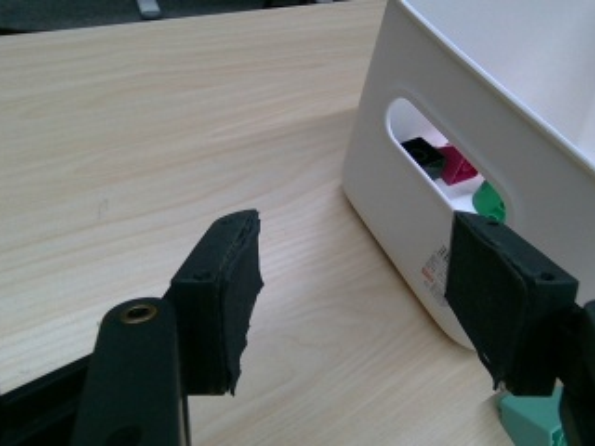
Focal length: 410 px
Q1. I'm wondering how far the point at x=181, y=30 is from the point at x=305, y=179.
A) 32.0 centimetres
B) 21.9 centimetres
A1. B

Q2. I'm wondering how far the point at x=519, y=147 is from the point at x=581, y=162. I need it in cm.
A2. 2.3 centimetres

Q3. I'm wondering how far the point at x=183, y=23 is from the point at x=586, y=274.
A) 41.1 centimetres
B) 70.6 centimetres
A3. A

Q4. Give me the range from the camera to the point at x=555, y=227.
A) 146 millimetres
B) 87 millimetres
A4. A

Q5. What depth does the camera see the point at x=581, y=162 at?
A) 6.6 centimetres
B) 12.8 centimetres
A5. B

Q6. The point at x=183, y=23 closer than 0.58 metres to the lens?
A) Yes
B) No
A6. A

